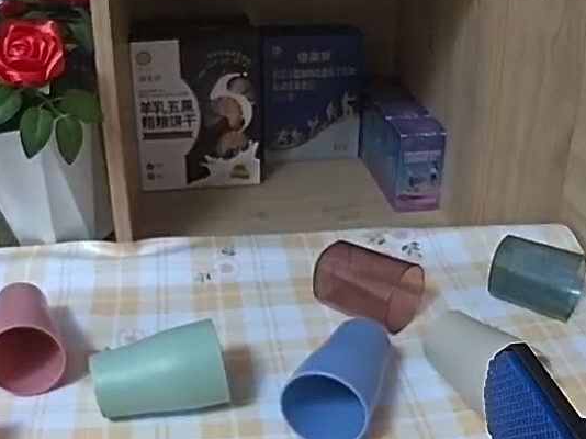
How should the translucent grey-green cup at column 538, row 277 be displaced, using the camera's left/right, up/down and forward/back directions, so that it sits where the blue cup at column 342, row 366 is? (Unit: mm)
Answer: left by 224 mm, down by 43 mm and back by 136 mm
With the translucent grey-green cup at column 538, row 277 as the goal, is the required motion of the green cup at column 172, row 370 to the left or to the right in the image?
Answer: right
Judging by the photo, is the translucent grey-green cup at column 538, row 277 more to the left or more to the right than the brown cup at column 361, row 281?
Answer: right
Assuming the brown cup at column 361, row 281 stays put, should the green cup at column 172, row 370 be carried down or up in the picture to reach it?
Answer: up
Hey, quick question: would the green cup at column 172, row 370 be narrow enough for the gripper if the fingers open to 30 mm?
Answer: no
